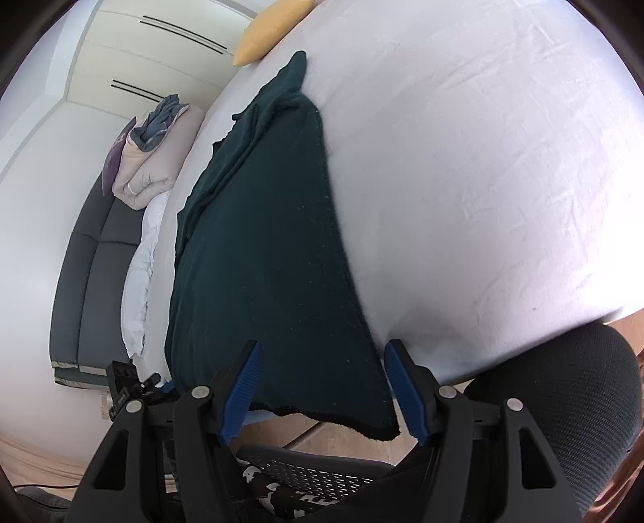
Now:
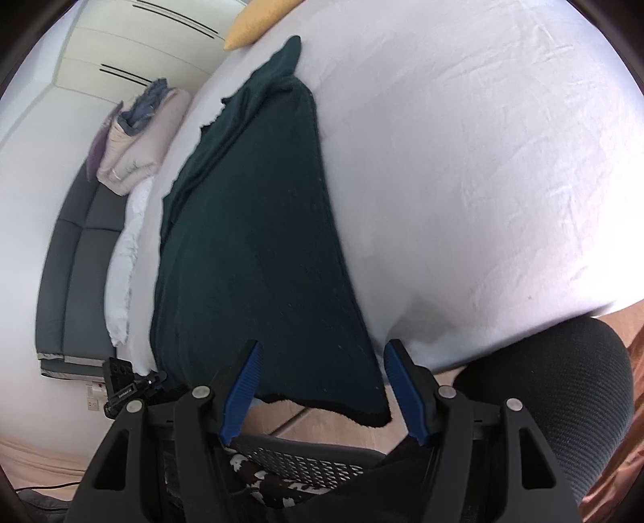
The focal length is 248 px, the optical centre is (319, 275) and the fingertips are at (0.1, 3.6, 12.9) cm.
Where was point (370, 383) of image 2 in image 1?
[378, 396]
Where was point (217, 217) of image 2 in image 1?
[231, 233]
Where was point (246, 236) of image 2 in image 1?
[258, 252]
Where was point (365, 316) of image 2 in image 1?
[372, 328]
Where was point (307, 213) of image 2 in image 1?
[315, 229]
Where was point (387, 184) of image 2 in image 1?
[391, 198]
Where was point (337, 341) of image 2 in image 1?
[344, 355]
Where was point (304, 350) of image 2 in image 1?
[314, 365]
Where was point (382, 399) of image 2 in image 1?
[391, 413]
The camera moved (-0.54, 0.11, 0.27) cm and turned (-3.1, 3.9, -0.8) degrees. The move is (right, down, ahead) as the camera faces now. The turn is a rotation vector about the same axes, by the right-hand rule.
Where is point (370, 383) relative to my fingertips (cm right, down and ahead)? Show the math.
Same point in image 1: (378, 396)
Lens distortion: too large to triangulate
Depth by eye ≈ 12.1 cm
Right of the camera ≈ 2.7 cm
Down from the camera ≈ 5.7 cm
Offset = (right, down, depth) - fingertips = (2.7, 5.7, 12.1) - (0.1, 3.6, 12.9) = (2.6, 2.1, -0.8) cm
Between the fingers? maybe
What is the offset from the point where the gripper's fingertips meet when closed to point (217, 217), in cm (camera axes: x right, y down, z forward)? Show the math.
Same point in image 1: (231, 233)
Lens distortion: small
With the camera's turn undone = (231, 233) rotated by (3.1, -3.9, 0.8) degrees = (211, 216)
Parallax in x = 211 - 217 = -6 px, too small to triangulate
Depth by eye ≈ 25.0 cm
Right of the camera ≈ -11.2 cm
Down from the camera ≈ -6.4 cm
Offset = (right, down, depth) - fingertips = (-11.2, -6.4, 25.0) - (0.1, 3.6, 12.9) = (-11.3, -10.0, 12.1) cm
Between the fingers? no
